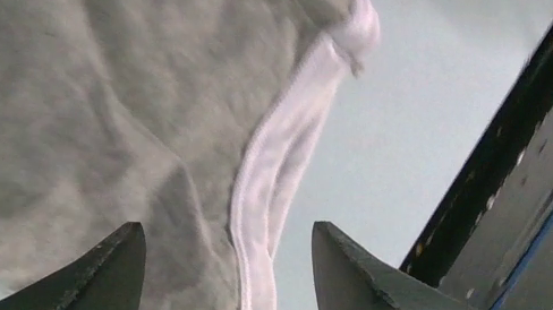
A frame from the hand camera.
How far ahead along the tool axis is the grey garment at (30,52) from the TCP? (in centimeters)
About 5.2 centimeters along the axis.

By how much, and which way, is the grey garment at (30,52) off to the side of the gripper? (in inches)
Estimate: 2.6 inches to the left.

